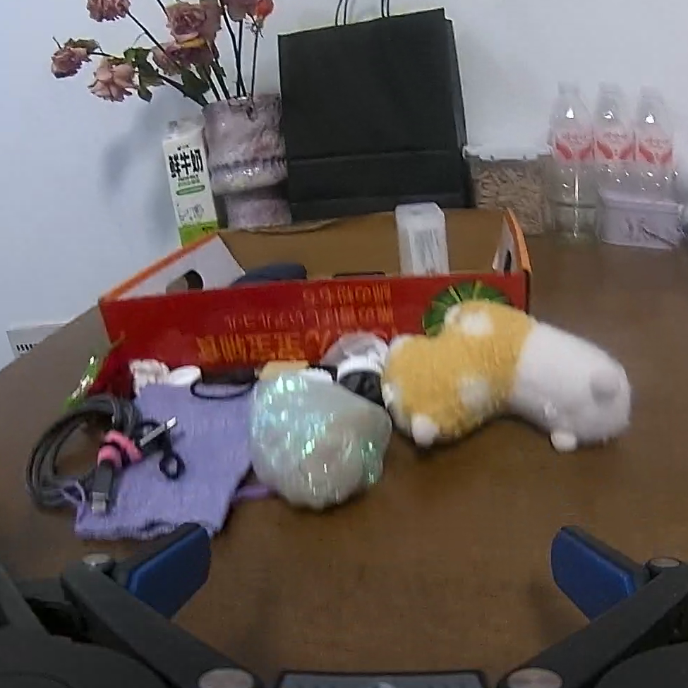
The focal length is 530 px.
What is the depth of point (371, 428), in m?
0.247
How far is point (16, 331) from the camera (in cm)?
120.4
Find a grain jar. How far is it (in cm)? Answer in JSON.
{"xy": [505, 185], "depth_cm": 66.3}
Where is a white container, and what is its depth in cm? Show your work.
Pixel: (421, 238)
Opposite edges: (398, 241), (447, 237)
Apparent span = sqrt((447 - 398)^2 + (241 - 237)^2) = 49 px
True span: about 4.4 cm
Depth = focal length * true span / apparent span = 530 * 4.4 / 49 = 47.6 cm
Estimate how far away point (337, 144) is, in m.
0.688
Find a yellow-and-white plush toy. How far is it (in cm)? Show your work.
Pixel: (494, 372)
Opposite edges: (380, 371), (628, 379)
Apparent span = sqrt((628 - 380)^2 + (379 - 371)^2) = 248 px
True span: about 13.4 cm
Depth = focal length * true span / apparent span = 530 * 13.4 / 248 = 28.6 cm
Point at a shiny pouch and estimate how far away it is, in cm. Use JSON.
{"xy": [315, 442], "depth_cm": 22.7}
